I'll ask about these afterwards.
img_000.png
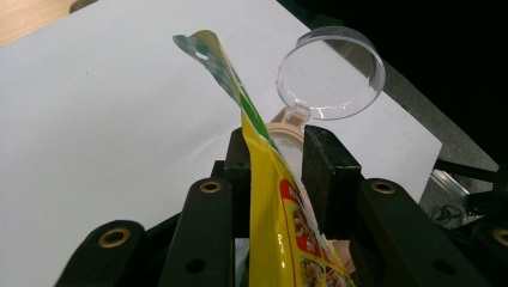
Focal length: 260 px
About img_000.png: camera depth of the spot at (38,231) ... 23.2 cm.
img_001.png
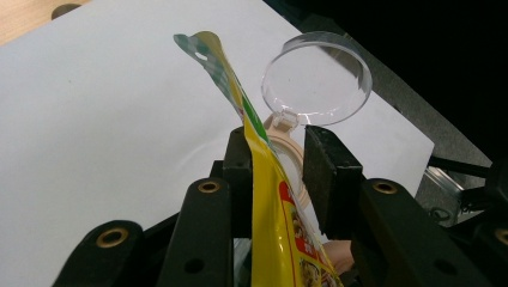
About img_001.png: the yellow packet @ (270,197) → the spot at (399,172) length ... 37.1 cm.
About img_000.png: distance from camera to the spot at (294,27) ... 42.0 cm.
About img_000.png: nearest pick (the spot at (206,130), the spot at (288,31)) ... The spot at (206,130).
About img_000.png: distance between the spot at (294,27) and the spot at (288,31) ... 1.4 cm.
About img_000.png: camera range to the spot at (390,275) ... 5.6 cm.
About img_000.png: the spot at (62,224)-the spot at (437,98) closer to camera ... The spot at (62,224).
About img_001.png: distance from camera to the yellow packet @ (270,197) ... 7.6 cm.
